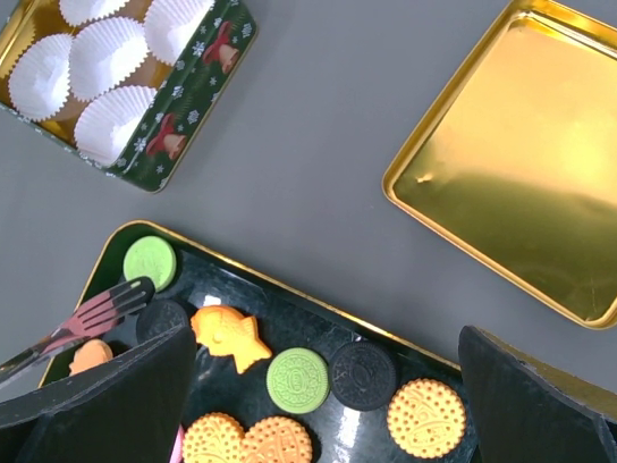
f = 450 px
Measured against the orange cookie at pixel (425, 414), the white paper cup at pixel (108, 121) falls to the left in the image.
Moving the green cookie at pixel (297, 382) over to the white paper cup requires a horizontal shift in the frame to the left.
In image terms, the vertical direction the green cookie at pixel (297, 382) must move to reach the white paper cup is up.
